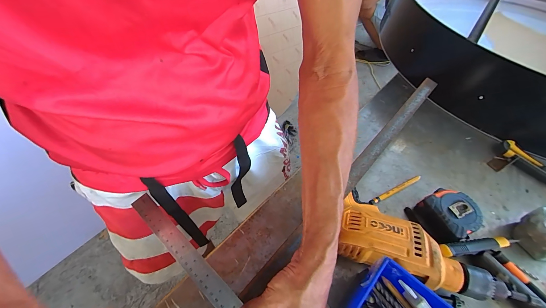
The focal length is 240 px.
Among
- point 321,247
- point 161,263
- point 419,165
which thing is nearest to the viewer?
point 321,247

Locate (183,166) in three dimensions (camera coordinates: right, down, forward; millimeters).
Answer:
(-122, 17, 326)

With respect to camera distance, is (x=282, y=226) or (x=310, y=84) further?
(x=282, y=226)

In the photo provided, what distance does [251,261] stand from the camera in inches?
14.75

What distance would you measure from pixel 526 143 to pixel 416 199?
330 millimetres

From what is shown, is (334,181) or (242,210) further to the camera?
(242,210)

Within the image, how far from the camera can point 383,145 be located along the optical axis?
0.428m

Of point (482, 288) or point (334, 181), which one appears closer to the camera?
point (334, 181)

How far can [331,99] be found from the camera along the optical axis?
28.1cm

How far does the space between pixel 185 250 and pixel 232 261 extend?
0.084 meters

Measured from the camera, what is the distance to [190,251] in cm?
32.1

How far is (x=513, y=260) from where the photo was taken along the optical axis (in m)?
0.394

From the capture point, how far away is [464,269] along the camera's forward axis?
0.331 meters

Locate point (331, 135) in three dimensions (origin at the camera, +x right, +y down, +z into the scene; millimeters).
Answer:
(69, -22, 280)

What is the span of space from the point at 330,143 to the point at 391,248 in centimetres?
18.3

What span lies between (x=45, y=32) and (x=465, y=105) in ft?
2.450

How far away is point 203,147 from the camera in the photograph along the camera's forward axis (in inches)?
12.17

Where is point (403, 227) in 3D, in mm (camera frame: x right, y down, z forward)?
(193, 109, 354)

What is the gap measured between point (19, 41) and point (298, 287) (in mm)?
302

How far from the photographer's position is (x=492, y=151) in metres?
0.537

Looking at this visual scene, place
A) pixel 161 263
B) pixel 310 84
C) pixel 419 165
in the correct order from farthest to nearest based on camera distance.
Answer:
1. pixel 161 263
2. pixel 419 165
3. pixel 310 84

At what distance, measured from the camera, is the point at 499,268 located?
363mm

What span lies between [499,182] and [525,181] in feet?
0.204
